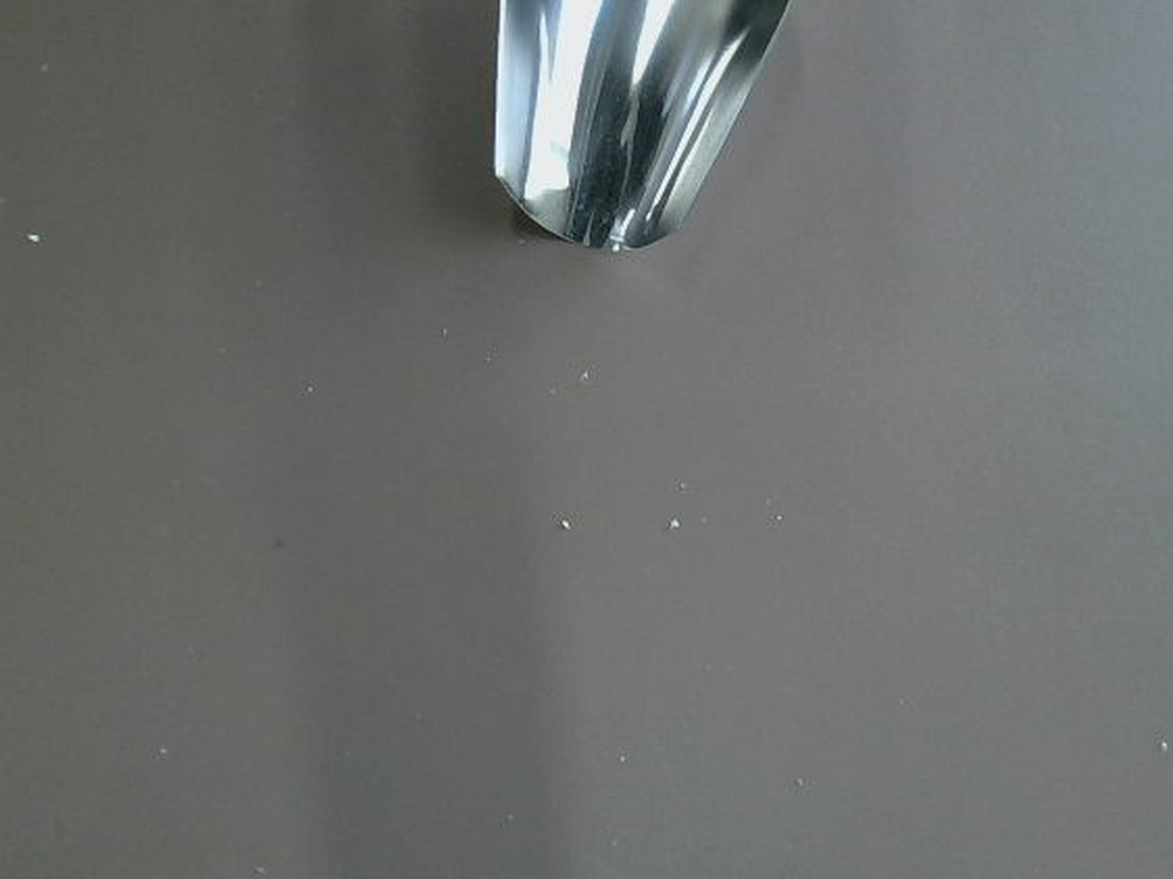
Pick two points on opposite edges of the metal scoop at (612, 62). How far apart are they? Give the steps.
Physical span ≈ 8.8 cm
Endpoints: (496, 59), (758, 67)
Apparent span = √((758 - 496)² + (67 - 59)²) = 262 px
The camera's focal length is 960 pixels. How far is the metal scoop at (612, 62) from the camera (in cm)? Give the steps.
Distance from the camera = focal length · physical span / apparent span = 960 · 8.8 / 262 = 32.2 cm
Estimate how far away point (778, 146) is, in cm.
35.0
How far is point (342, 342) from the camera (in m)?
0.36
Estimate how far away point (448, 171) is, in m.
0.35
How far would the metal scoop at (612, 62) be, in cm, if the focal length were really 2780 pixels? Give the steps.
Distance from the camera = focal length · physical span / apparent span = 2780 · 8.8 / 262 = 93.4 cm
